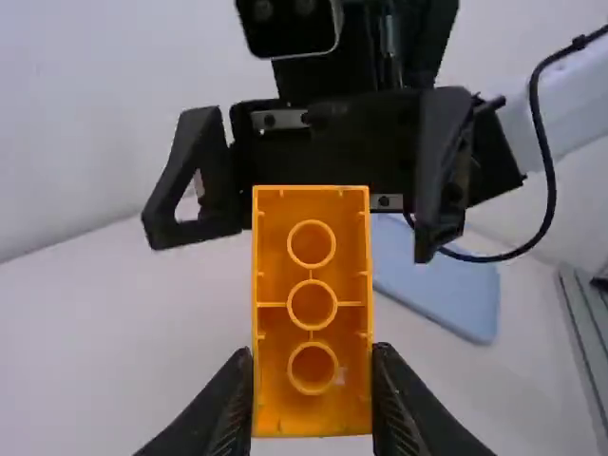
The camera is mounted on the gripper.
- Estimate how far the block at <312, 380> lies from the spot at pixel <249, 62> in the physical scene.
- 0.673 m
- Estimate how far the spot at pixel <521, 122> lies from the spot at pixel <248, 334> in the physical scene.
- 0.337 m
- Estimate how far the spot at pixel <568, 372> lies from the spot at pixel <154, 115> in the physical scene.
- 0.709 m
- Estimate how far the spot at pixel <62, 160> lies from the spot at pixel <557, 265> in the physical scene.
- 0.955 m
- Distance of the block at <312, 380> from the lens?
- 0.097 m
